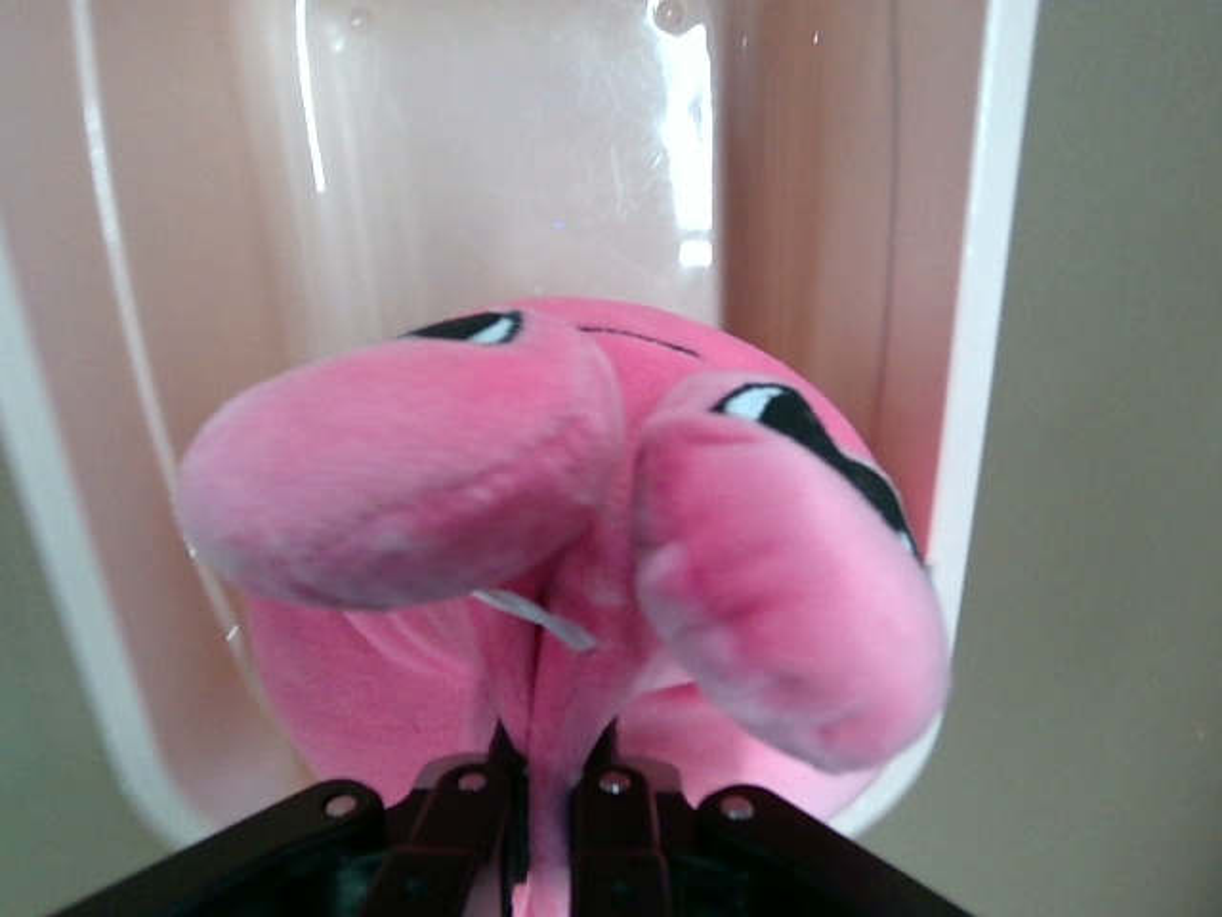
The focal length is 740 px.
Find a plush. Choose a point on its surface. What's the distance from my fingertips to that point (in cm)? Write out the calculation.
Where the fingertips would meet: pixel (566, 730), depth: about 16.4 cm
Plush: pixel (554, 520), depth: about 13.0 cm
Ahead = object depth - fingertip depth = 13.0 - 16.4 = -3.4 cm
Right of the fingertips: about 0.0 cm
Down from the fingertips: about -4.9 cm
Total distance = sqrt(ahead^2 + right^2 + down^2) = sqrt((-3.4)^2 + 0.0^2 + (-4.9)^2) = 6.0 cm
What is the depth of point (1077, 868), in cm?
43.8
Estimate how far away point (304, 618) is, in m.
0.162
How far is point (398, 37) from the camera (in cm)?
27.7
